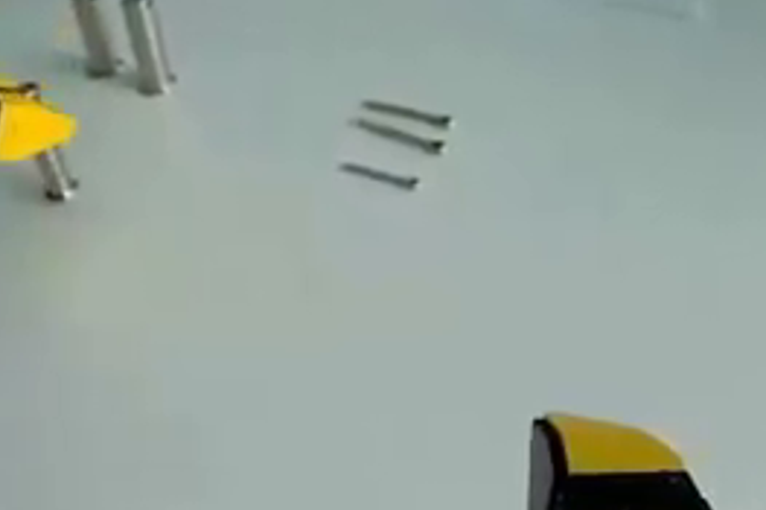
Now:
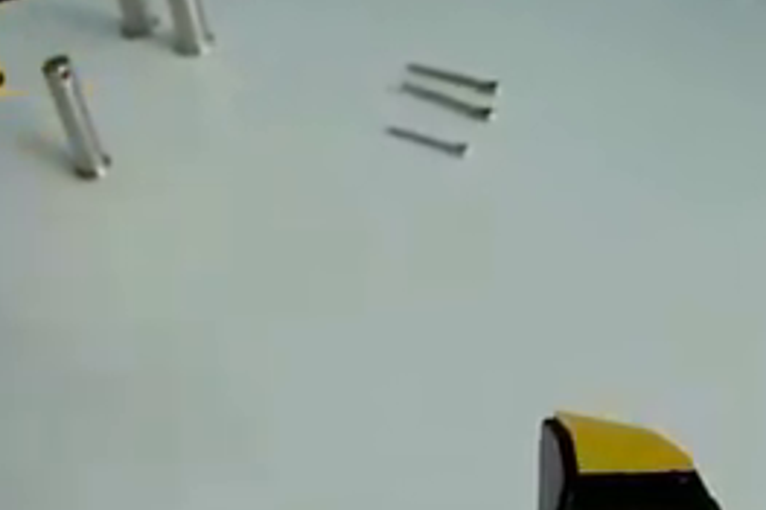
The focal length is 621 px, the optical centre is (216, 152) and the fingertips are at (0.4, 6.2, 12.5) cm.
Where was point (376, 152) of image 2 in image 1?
[333, 187]
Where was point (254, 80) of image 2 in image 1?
[217, 118]
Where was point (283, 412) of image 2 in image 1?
[250, 435]
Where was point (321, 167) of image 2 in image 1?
[280, 202]
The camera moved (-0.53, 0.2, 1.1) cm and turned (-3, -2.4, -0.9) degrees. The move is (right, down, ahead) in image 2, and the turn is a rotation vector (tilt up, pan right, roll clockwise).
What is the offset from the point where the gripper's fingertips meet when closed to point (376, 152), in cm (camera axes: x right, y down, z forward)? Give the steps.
Match in image 1: (333, 187)
Lens distortion: too large to triangulate
Estimated depth ≈ 27.8 cm
Right of the camera = (x - centre x) · depth / focal length = (376 - 216) · 27.8 / 621 = 7.2 cm
Down from the camera = (y - centre y) · depth / focal length = (152 - 152) · 27.8 / 621 = 0.0 cm
From the fingertips = (right, down, depth) - fingertips = (7.2, 0.0, 27.8) - (0.4, 6.2, 12.5) = (6.8, -6.2, 15.3) cm
Between the fingers? no
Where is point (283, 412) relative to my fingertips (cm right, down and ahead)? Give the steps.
Match in image 1: (250, 435)
Lens distortion: too large to triangulate
Estimated depth ≈ 18.5 cm
Right of the camera ≈ 2.1 cm
Down from the camera ≈ 8.3 cm
From the fingertips = (right, down, depth) - fingertips = (2.1, 8.3, 18.5) - (0.4, 6.2, 12.5) = (1.7, 2.1, 6.0) cm
Between the fingers? no
